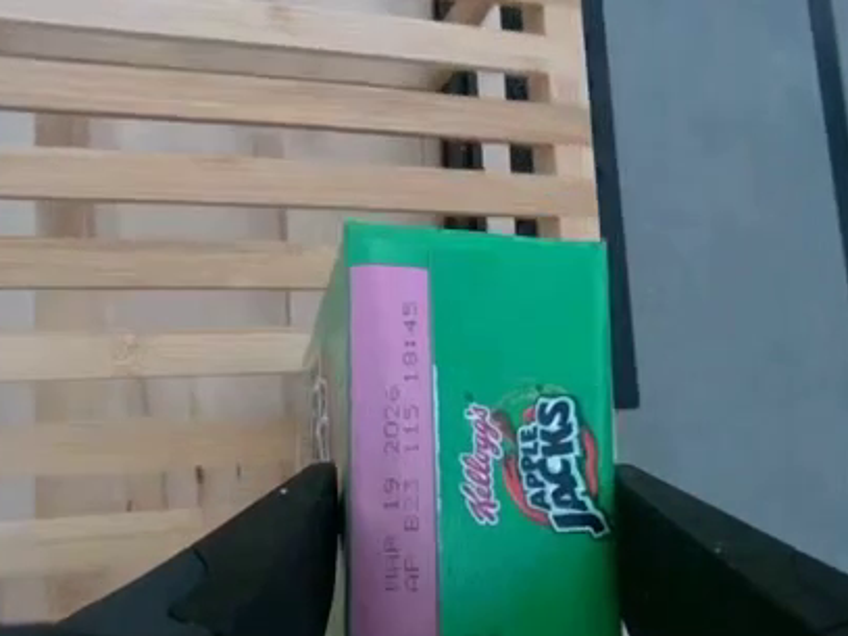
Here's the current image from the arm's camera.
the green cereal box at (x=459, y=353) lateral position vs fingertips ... Left: 0.4 cm
